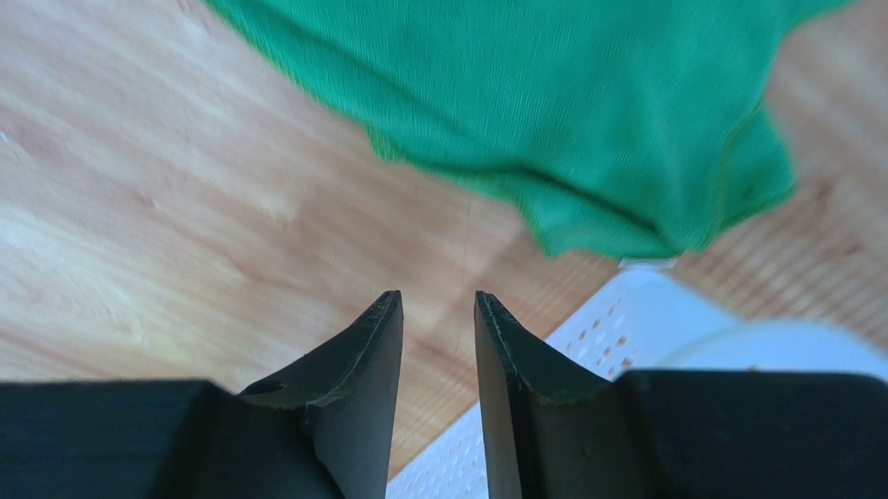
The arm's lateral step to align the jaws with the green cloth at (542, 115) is 4.6 cm right.
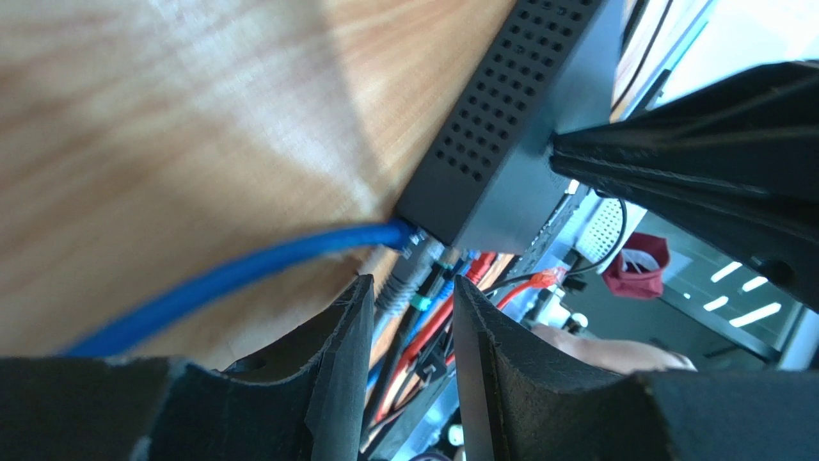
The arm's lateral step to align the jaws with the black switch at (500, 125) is 2.7 cm right.
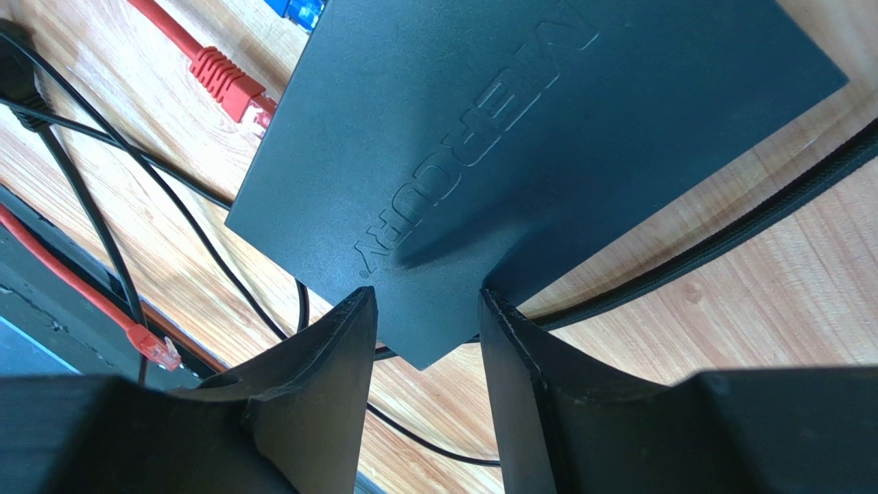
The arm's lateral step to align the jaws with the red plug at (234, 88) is 6.5 cm left.
